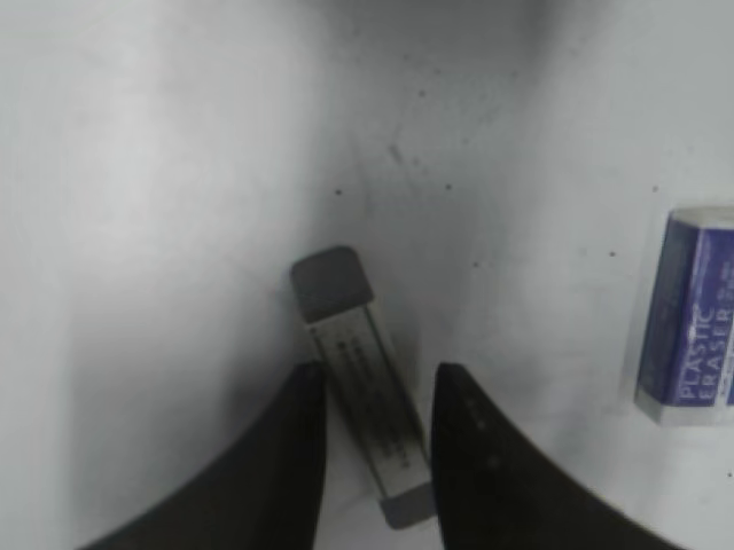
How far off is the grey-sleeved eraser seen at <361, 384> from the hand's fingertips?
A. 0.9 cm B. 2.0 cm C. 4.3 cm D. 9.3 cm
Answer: A
